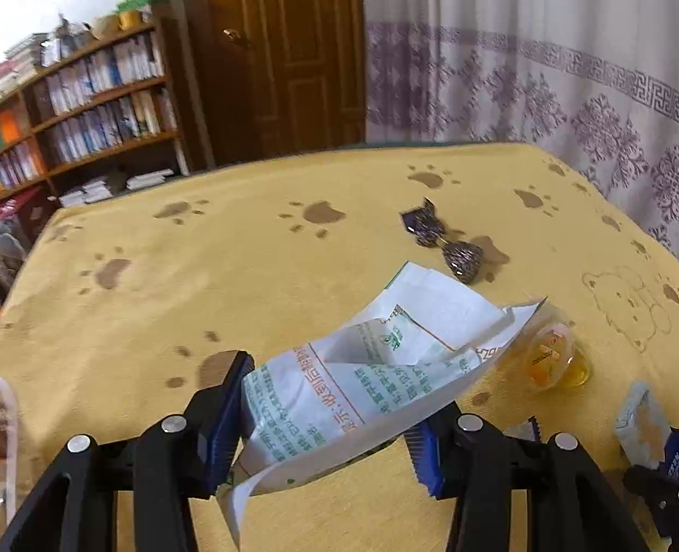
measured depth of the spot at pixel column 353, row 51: 132.2 centimeters
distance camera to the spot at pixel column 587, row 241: 30.3 centimeters
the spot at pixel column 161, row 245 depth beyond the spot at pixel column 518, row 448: 23.6 centimeters
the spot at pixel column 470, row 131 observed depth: 92.3 centimeters
